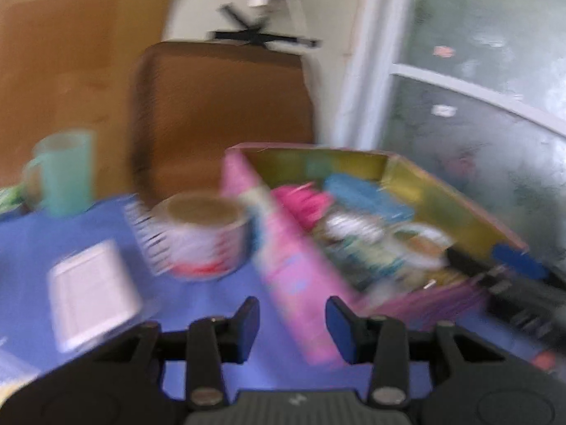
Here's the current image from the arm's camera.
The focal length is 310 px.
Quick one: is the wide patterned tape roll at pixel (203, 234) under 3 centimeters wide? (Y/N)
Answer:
N
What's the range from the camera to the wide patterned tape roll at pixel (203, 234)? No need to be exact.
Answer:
I'd say 10 inches.
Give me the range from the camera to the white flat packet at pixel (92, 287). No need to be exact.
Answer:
The depth is 8 inches.
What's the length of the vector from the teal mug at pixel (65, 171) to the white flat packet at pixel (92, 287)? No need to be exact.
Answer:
My estimate is 8 inches.
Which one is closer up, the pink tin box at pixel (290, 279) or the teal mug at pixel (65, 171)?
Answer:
The nearer one is the pink tin box.
